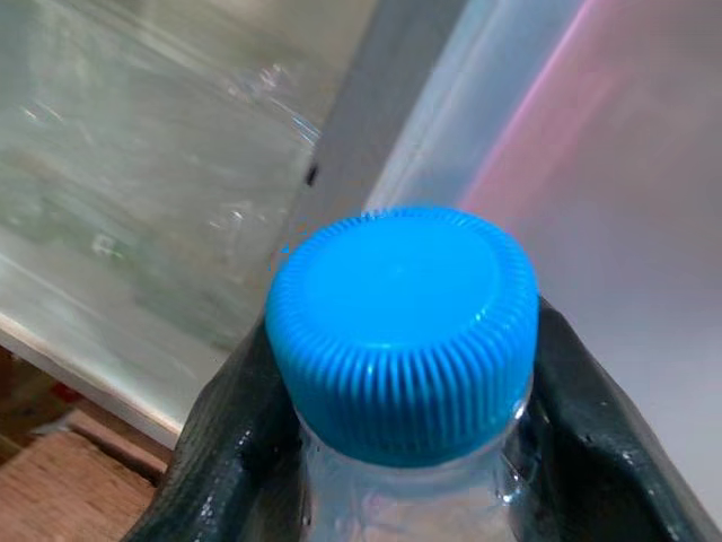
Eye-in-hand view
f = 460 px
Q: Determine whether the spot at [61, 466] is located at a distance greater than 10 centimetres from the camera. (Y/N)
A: Y
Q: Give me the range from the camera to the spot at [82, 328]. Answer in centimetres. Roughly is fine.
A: about 35 centimetres
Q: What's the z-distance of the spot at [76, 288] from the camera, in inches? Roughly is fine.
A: about 15 inches
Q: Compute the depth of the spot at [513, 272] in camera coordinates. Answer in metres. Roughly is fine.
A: about 0.06 metres
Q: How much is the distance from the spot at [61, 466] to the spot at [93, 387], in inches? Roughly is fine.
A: about 2 inches
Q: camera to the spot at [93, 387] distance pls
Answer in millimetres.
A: about 339 millimetres
